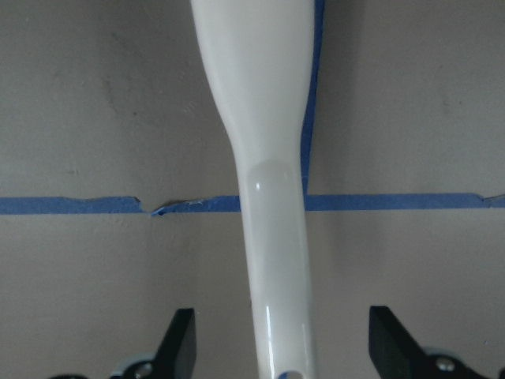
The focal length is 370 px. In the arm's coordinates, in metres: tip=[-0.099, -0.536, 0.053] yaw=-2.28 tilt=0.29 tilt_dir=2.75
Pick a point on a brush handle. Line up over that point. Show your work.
Brush handle: at (272, 238)
Going straight down, the gripper lands at: (281, 322)
Offset right in the image ≈ -0.005 m
Offset up in the image ≈ 0.047 m
Image right, in the arm's axes = (cos(yaw), sin(yaw)) = (cos(-2.28), sin(-2.28)) = (-0.651, -0.759)
Image up, in the arm's axes = (-sin(yaw), cos(yaw)) = (0.759, -0.651)
Move = offset right × image right + offset up × image up = -0.005 × (-0.651, -0.759) + 0.047 × (0.759, -0.651) = (0.039, -0.027) m
Target = tip + move = (-0.099, -0.536) + (0.039, -0.027) = (-0.060, -0.563) m
Length of the move = √(0.039² + (-0.027)²) = 0.047 m
Lined up to begin with (within 0.02 m)? 0.047 ≥ 0.02, so no
